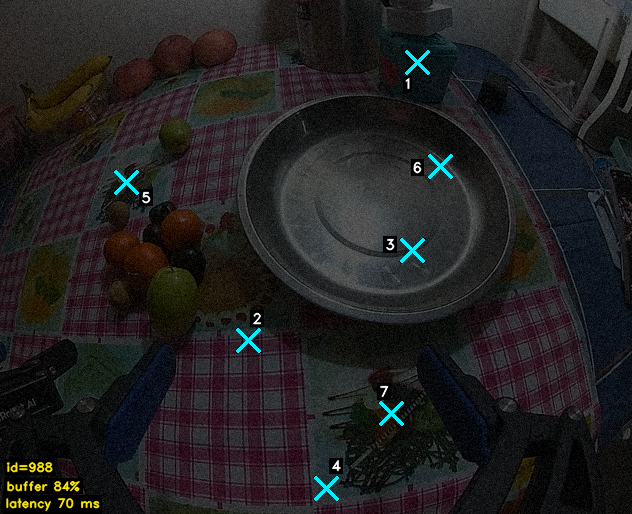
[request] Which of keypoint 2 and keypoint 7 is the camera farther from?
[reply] keypoint 2
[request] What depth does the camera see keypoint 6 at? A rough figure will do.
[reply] 256 mm
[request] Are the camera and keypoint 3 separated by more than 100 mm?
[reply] yep
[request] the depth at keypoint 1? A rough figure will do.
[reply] 245 mm
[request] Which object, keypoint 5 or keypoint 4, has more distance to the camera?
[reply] keypoint 5
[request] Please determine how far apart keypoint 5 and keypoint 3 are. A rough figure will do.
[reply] 317 mm
